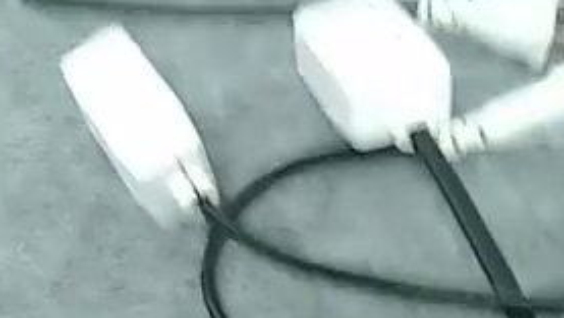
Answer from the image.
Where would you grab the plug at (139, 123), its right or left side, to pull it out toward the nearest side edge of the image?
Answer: left
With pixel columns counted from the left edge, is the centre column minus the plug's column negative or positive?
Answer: positive
